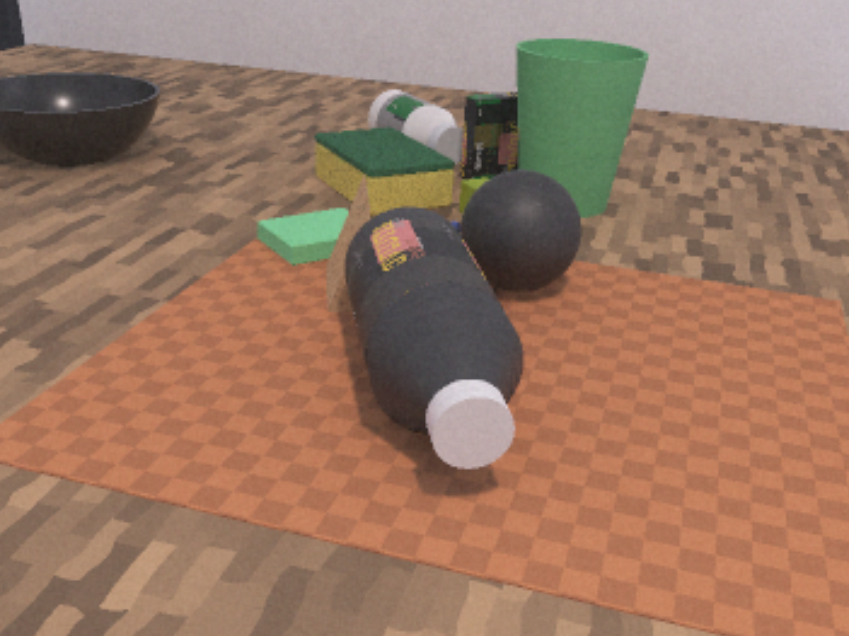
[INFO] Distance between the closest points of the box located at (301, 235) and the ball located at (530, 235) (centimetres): 6.2 cm
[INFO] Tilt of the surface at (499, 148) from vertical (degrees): 0°
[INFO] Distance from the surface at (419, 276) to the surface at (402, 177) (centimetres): 26.2 cm
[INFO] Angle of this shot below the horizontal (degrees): 25°
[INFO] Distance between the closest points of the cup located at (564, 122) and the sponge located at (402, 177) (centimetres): 4.8 cm
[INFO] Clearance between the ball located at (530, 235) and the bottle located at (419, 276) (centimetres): 2.4 cm
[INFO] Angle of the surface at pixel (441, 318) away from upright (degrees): 57°
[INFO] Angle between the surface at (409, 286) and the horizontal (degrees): 25°
